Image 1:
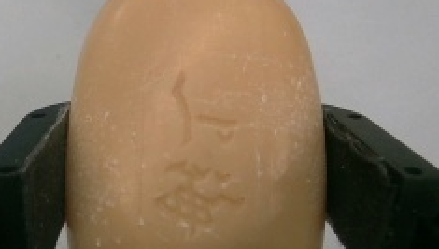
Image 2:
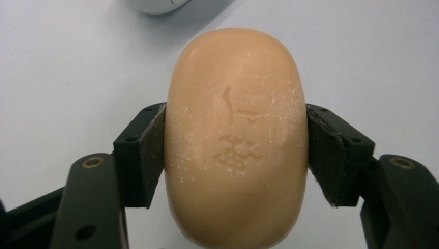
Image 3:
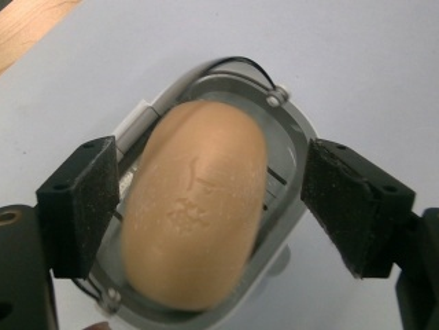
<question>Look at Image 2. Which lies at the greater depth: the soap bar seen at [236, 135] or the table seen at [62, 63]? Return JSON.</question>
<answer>{"answer": "table"}</answer>
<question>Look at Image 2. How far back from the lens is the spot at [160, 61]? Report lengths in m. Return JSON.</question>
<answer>{"answer_m": 0.208}</answer>
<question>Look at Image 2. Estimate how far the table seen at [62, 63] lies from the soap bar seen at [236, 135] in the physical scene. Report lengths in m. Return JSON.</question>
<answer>{"answer_m": 0.213}</answer>
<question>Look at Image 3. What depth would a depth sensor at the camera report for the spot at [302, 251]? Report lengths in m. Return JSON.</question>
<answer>{"answer_m": 0.180}</answer>
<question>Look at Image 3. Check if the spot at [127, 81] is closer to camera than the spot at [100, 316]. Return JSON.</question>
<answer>{"answer": false}</answer>
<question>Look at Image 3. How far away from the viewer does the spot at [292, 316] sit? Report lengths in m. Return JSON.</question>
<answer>{"answer_m": 0.171}</answer>
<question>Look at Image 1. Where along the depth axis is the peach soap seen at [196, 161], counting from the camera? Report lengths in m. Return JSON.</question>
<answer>{"answer_m": 0.074}</answer>
